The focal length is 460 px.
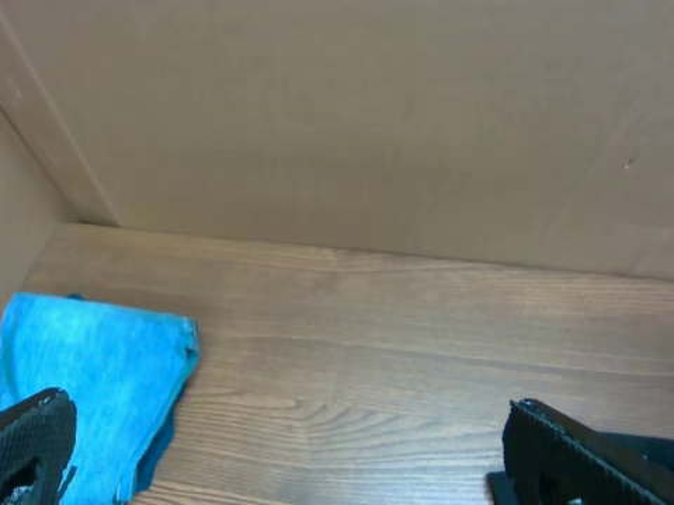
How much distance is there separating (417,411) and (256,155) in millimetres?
397

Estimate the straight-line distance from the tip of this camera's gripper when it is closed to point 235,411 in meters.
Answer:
0.543

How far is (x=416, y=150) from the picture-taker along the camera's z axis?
0.573m

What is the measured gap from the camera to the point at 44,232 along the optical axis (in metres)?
0.738

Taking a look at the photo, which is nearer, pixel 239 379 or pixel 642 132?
pixel 642 132

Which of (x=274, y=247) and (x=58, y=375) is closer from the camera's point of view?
(x=58, y=375)

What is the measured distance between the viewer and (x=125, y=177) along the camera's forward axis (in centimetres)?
66.2

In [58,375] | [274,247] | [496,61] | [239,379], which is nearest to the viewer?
[496,61]

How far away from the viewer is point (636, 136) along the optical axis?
53.4 cm

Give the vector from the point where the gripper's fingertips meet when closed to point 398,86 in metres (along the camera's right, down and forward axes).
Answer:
(0.075, -0.214, 0.407)

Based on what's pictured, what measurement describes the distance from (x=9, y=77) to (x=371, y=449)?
0.654 metres

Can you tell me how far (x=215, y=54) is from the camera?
1.584 feet

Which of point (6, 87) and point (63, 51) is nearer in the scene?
point (63, 51)

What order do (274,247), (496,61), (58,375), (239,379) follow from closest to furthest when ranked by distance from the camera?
1. (496,61)
2. (58,375)
3. (239,379)
4. (274,247)

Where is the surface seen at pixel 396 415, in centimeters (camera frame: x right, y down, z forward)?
(7.5, 21.1, 59.7)

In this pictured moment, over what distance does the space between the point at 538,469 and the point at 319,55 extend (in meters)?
0.465

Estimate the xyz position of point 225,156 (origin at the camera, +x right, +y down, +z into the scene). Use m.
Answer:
(-0.152, -0.130, 0.607)

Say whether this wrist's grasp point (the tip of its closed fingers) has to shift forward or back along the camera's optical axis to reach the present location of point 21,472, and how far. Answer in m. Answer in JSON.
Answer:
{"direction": "back", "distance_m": 0.021}

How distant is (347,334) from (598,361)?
1.115 ft

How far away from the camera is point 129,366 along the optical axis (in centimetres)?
52.9

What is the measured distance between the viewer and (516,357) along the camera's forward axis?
649mm

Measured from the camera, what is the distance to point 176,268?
28.53 inches

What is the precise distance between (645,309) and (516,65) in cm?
44.0

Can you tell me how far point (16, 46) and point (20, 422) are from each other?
23.29 inches

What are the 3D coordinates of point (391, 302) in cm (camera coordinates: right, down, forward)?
(7.9, 7.5, 69.6)

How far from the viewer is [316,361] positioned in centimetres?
63.8

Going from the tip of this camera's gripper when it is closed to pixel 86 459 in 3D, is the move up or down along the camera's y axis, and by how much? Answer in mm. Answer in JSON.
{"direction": "down", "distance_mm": 197}
